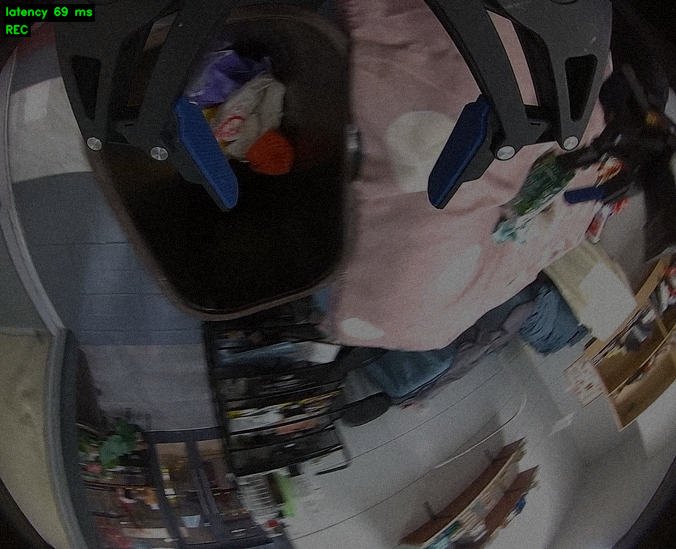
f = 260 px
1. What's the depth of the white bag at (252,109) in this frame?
305 mm.
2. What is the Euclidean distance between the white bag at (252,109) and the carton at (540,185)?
395 mm.
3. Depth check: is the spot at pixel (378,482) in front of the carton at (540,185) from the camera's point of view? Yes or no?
No.
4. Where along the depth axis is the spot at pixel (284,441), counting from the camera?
619 mm.
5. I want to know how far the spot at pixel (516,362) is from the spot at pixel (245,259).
2931 mm.
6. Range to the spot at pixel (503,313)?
1162 mm.
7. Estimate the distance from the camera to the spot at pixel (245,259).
334 mm.
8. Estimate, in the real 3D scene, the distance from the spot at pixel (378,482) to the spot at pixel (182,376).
1696 mm.
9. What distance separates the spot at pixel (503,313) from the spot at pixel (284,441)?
1208 mm.
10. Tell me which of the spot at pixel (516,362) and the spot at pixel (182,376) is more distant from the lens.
The spot at pixel (516,362).
